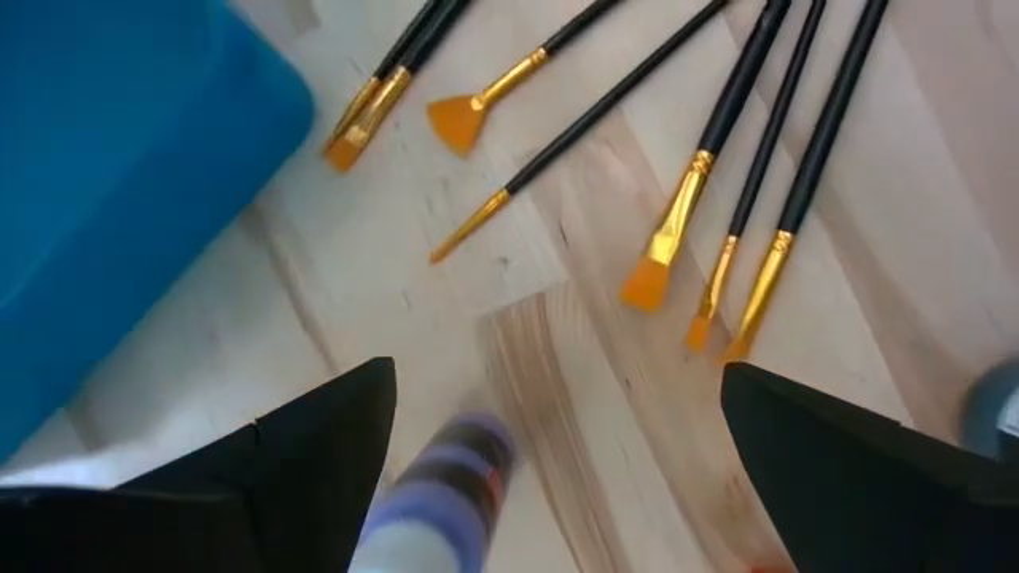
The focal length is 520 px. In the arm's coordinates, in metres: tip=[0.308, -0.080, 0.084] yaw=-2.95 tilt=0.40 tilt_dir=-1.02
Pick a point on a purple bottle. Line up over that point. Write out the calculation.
Purple bottle: pixel (441, 497)
Spot straight below the gripper: (575, 349)
Error right in the image ≈ -0.032 m
Error up in the image ≈ -0.034 m
Image right, in the arm's axes = (cos(yaw), sin(yaw)) = (cos(-2.95), sin(-2.95)) = (-0.982, -0.190)
Image up, in the arm's axes = (-sin(yaw), cos(yaw)) = (0.190, -0.982)
Move = error right × image right + error up × image up = -0.032 × (-0.982, -0.190) + (-0.034) × (0.190, -0.982) = (0.025, 0.039) m
Goal = tip + move = (0.308, -0.080) + (0.025, 0.039) = (0.333, -0.041) m
Distance to move = √(0.025² + 0.039²) = 0.046 m
Lined up already (within 0.02 m)? 0.046 ≥ 0.02, so no
